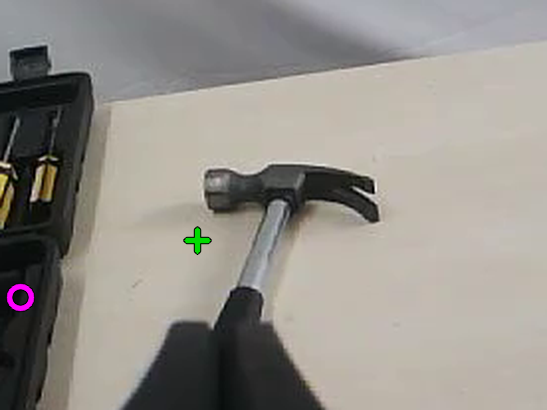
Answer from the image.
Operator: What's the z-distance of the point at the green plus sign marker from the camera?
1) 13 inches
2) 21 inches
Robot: 2
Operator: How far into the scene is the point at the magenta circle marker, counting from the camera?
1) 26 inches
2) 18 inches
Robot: 2
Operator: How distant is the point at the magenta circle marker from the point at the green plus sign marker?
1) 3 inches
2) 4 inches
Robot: 2
